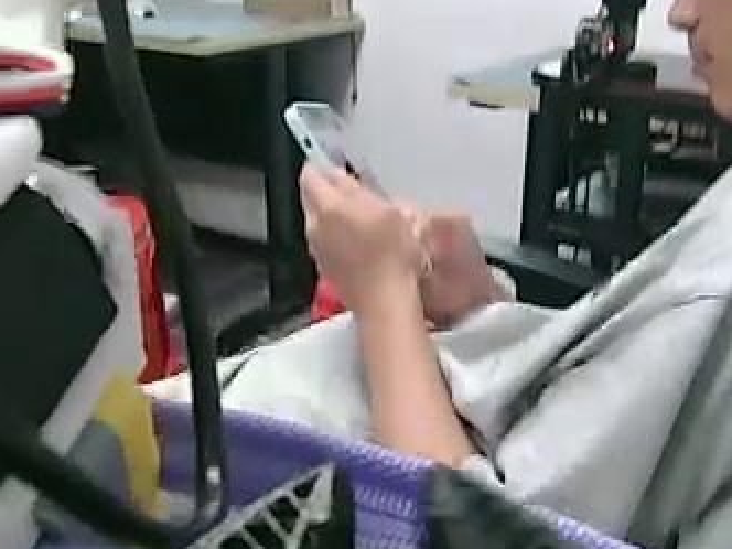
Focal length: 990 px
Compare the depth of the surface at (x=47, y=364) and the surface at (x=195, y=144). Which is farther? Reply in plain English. the surface at (x=195, y=144)
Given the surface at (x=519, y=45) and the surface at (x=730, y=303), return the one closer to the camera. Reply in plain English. The surface at (x=730, y=303) is closer.
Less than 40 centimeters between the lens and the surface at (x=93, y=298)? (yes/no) yes
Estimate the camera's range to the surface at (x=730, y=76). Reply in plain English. The camera is 63.8 centimeters from the surface at (x=730, y=76).
